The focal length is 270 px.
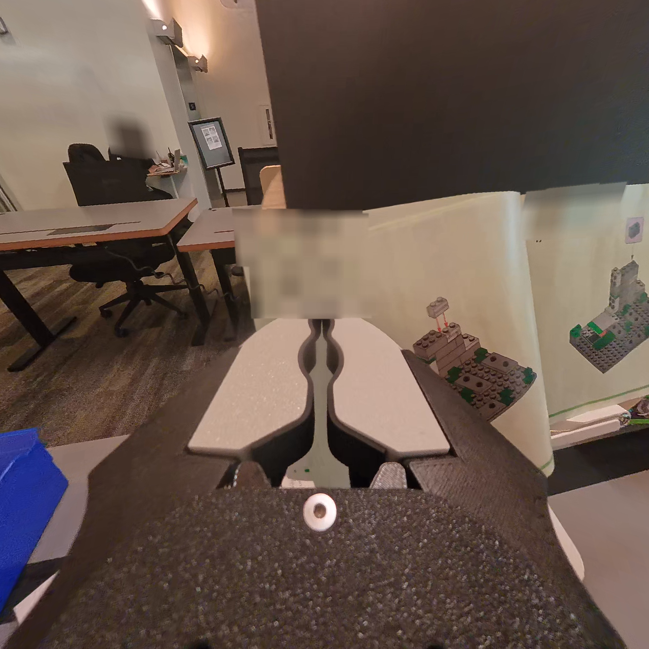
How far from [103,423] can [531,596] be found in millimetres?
1701

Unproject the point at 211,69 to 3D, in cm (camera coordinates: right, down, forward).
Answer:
(-204.5, -462.6, 493.9)

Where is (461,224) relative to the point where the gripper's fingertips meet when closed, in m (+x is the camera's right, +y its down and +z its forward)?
(0.081, -0.049, 0.014)

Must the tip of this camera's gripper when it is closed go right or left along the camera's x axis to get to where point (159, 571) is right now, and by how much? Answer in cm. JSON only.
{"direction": "left", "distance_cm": 2.4}

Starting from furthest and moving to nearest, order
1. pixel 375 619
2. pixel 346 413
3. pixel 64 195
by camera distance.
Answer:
1. pixel 64 195
2. pixel 346 413
3. pixel 375 619

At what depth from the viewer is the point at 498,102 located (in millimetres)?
173

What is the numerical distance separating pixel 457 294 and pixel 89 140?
190.35 inches

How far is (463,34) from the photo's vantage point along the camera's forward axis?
6.49 inches

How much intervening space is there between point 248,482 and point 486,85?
0.24 meters

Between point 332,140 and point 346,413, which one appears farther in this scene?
point 332,140

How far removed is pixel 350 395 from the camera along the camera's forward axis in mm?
78

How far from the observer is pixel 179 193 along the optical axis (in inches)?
146.90

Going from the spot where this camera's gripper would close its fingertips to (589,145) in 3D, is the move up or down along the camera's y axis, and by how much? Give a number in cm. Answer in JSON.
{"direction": "up", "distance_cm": 11.6}

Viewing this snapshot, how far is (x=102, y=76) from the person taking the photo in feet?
9.93

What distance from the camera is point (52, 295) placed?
8.013 ft

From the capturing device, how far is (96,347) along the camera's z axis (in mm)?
1772

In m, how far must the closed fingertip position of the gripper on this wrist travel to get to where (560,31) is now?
0.24

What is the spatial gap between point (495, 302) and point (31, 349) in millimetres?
2535

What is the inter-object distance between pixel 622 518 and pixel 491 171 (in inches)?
16.47

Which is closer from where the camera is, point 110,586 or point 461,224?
point 110,586

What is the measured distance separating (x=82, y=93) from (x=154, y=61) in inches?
35.39

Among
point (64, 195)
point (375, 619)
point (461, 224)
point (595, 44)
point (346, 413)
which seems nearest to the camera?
point (375, 619)

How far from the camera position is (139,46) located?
295.2cm

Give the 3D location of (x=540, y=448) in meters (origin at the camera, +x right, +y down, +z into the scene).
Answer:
(0.133, 0.076, 0.168)

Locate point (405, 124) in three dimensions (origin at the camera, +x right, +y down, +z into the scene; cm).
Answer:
(4.9, -12.1, 16.4)

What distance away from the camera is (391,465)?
0.197 feet

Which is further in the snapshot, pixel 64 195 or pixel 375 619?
pixel 64 195
